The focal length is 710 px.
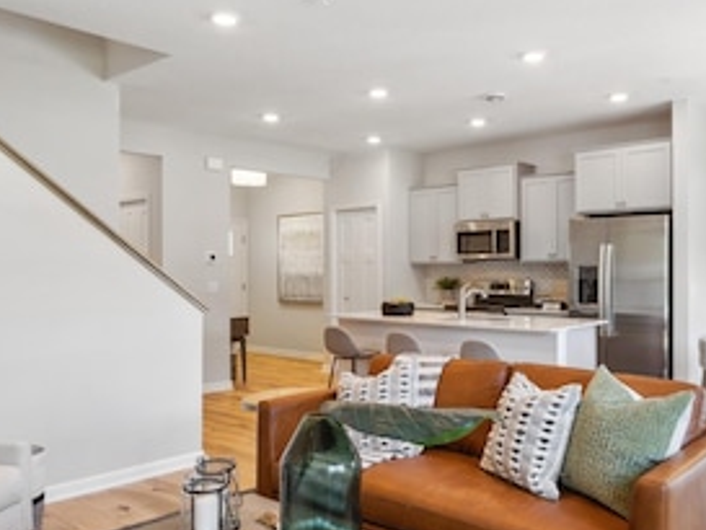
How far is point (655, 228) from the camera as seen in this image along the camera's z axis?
577cm

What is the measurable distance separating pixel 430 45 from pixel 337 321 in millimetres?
2901

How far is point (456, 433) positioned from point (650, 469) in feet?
3.38

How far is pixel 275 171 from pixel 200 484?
6179 mm

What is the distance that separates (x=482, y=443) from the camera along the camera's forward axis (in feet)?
9.94

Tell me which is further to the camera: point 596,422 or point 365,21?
point 365,21

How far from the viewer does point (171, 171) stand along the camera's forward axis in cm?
703

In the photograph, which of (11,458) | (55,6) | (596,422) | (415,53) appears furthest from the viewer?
(415,53)

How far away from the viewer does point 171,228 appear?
7.04m

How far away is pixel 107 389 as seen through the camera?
13.4 ft

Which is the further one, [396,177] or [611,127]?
[396,177]

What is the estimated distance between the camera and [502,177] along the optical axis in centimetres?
732

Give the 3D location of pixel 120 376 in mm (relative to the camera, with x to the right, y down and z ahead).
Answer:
(-1308, 634, 4135)

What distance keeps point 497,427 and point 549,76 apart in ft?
10.2

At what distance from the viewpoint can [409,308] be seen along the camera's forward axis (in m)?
6.37

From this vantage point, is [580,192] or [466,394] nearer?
[466,394]

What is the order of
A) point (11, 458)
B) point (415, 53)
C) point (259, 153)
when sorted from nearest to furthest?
point (11, 458)
point (415, 53)
point (259, 153)

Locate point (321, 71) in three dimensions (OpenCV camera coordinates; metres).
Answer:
(-0.20, -1.34, 4.94)

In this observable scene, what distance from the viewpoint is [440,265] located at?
8212 millimetres

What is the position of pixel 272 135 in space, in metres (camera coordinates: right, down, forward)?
(-0.80, -1.34, 7.44)

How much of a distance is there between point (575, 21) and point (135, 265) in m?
2.84

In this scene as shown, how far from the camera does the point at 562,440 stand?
2.49m

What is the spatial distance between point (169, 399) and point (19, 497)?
150 centimetres
